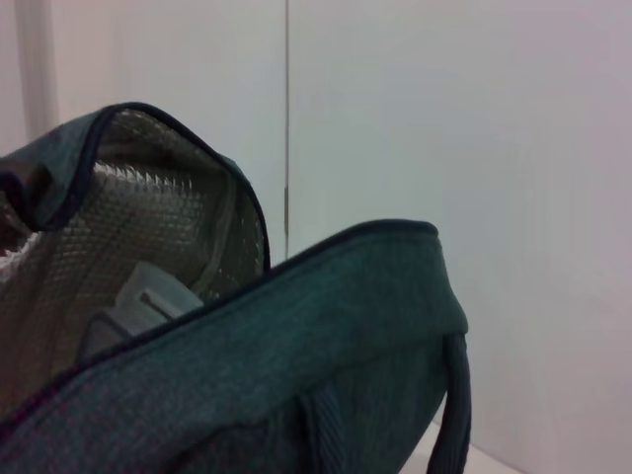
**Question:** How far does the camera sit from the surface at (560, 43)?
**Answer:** roughly 331 millimetres

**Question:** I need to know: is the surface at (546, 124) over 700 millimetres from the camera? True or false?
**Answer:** false

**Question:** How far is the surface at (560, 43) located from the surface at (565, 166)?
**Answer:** roughly 67 millimetres

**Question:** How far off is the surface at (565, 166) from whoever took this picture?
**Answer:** roughly 340 millimetres

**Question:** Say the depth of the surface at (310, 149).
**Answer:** roughly 502 millimetres

